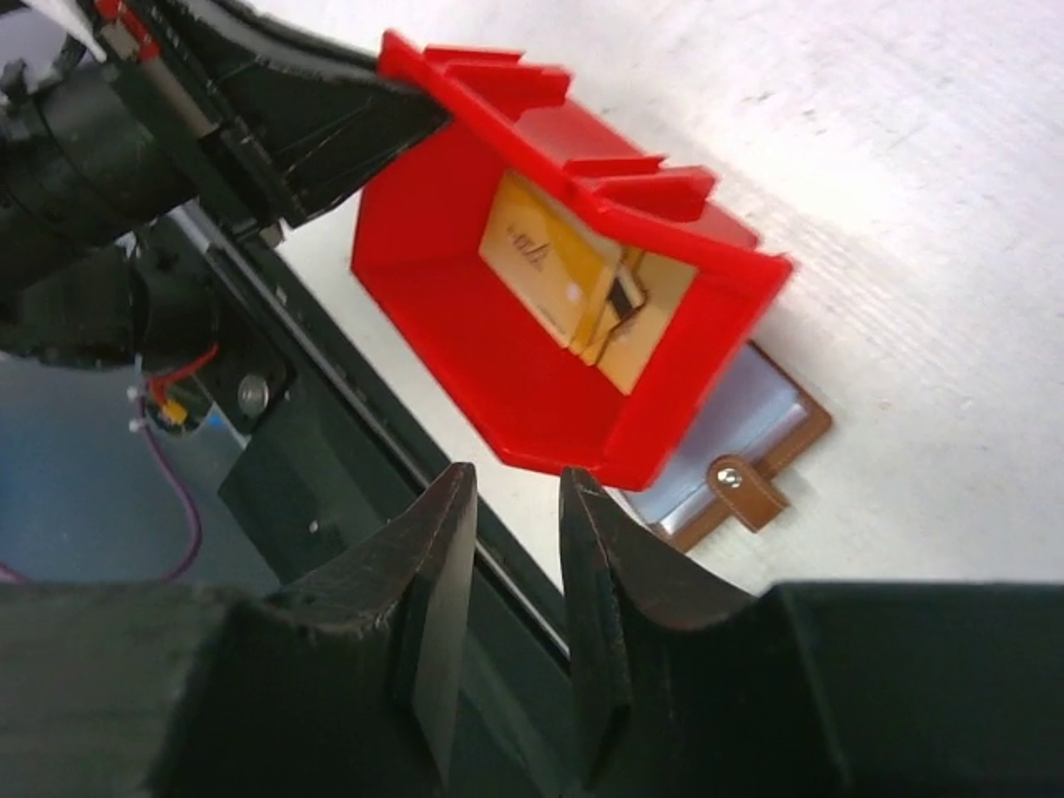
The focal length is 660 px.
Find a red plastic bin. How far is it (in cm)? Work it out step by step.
Location: (544, 408)
Opposite edges: (436, 375), (609, 129)
Apparent size = √((609 - 436)² + (375 - 129)²) = 301 px
Actual size ≈ 12.6 cm
Depth = focal length · actual size / apparent size = 660 · 12.6 / 301 = 27.6 cm
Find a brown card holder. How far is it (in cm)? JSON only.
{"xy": [743, 491], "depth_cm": 29.8}
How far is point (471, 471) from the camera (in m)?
0.145
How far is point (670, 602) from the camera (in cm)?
7.4
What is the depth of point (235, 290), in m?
0.487
